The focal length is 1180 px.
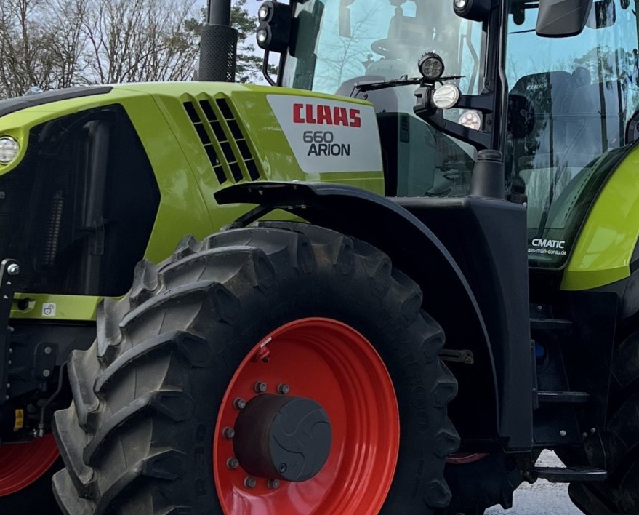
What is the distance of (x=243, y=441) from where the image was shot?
149 inches

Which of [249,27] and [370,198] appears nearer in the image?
[370,198]

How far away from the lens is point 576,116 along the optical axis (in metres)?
5.35

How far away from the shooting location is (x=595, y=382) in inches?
196

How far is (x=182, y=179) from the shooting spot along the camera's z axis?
4.36 metres

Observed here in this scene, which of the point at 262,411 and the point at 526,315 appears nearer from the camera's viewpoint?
the point at 262,411

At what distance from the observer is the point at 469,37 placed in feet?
16.2

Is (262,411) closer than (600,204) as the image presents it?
Yes

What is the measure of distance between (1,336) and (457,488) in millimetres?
2124

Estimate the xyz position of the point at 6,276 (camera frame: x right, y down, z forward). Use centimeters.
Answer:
(-105, 6, 400)

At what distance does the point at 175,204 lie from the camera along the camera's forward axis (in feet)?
14.3

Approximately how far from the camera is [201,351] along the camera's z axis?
138 inches

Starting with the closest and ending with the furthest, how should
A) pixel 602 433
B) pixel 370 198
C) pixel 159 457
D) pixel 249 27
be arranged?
1. pixel 159 457
2. pixel 370 198
3. pixel 602 433
4. pixel 249 27

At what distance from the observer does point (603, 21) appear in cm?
552

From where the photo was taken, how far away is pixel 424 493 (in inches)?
158

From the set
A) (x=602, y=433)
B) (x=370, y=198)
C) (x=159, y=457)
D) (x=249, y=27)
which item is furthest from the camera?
(x=249, y=27)

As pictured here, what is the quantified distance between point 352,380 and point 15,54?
27.9m

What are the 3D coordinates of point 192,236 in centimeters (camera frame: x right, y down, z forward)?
(-43, -7, 400)

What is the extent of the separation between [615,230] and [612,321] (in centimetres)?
41

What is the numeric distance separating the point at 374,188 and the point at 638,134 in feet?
4.99

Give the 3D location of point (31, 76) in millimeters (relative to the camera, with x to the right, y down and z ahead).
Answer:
(-7270, -4564, 30075)

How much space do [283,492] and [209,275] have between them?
34.4 inches

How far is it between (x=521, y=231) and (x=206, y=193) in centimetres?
124
